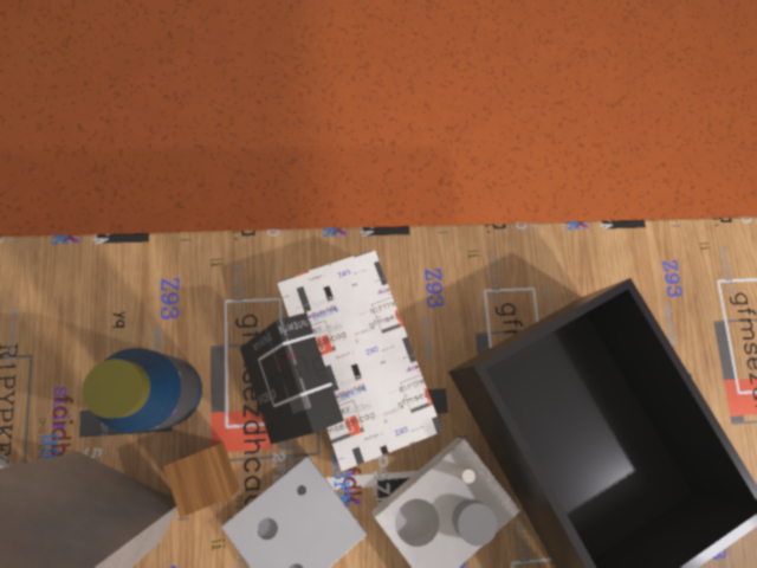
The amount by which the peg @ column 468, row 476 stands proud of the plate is 3 cm.
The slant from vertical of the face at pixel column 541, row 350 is 90 degrees.
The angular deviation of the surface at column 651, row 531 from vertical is 0 degrees.
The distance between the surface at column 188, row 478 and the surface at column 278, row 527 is 7 cm.
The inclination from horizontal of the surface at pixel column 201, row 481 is 0 degrees.
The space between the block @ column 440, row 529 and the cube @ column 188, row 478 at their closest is 9 cm.
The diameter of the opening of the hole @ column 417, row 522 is 3 cm.
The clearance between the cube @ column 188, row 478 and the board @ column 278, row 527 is 1 cm.
